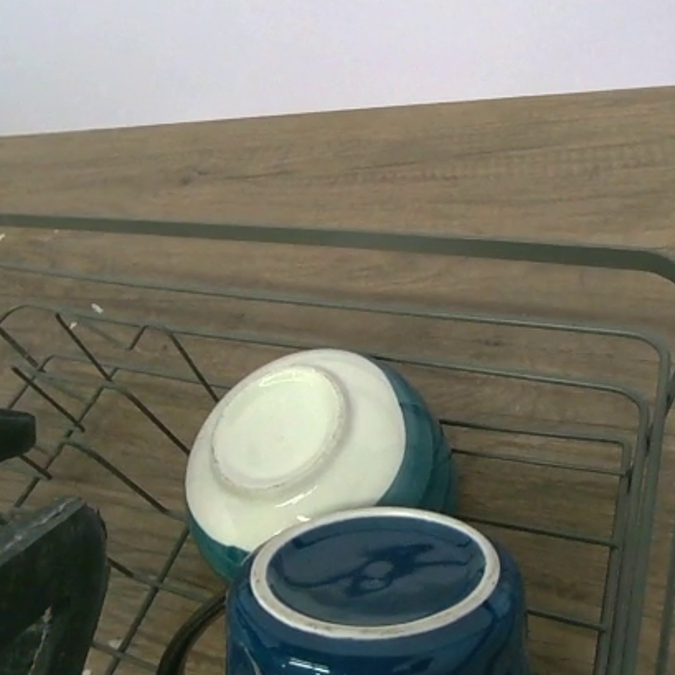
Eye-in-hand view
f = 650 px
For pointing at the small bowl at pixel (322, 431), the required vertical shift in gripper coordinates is down.
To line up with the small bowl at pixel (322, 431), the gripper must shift left.
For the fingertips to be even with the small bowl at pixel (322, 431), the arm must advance 12.4 cm.
